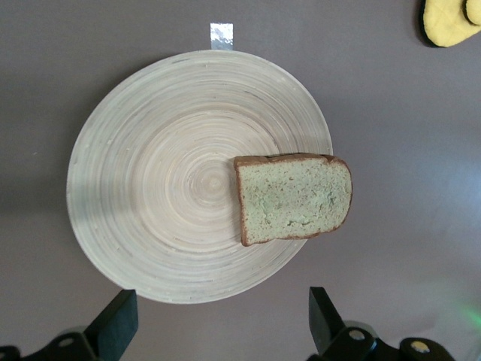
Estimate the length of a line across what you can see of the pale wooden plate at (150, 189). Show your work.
Real size ≈ 29.2 cm
Opposite edges: (155, 300), (234, 51)
Size in pixels = √((234 − 155)² + (300 − 51)²) = 261 px
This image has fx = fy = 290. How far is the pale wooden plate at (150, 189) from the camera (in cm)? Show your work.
Distance from the camera = focal length × real size ÷ size in pixels = 290 × 29.2 ÷ 261 = 32.4 cm
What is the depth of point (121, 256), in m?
0.32
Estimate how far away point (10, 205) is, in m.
0.29
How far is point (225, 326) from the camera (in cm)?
46.4
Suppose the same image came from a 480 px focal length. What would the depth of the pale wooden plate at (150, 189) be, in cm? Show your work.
Distance from the camera = focal length × real size ÷ size in pixels = 480 × 29.2 ÷ 261 = 53.7 cm
